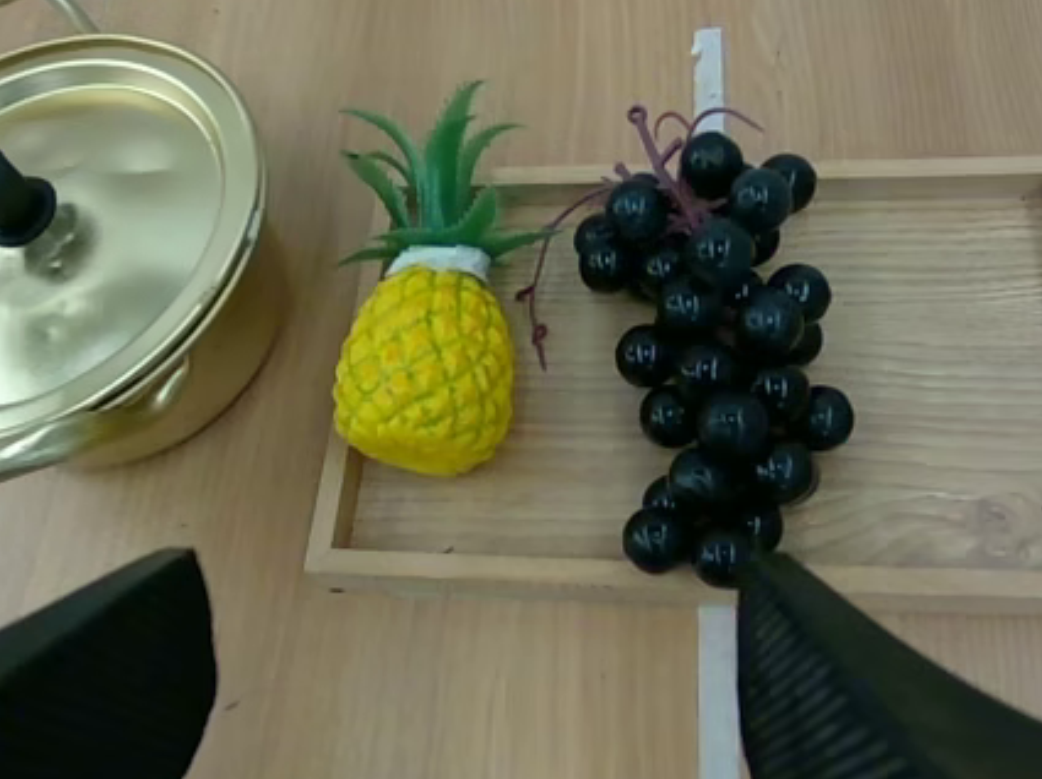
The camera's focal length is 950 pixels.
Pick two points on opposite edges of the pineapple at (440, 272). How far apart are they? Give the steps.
Real span ≈ 12.4 cm
Opposite edges: (433, 474), (446, 104)
Span in the image = √((446 − 433)² + (474 − 104)²) = 370 px
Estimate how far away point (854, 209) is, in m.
0.36
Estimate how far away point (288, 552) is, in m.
0.34
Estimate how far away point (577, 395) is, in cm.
34.0
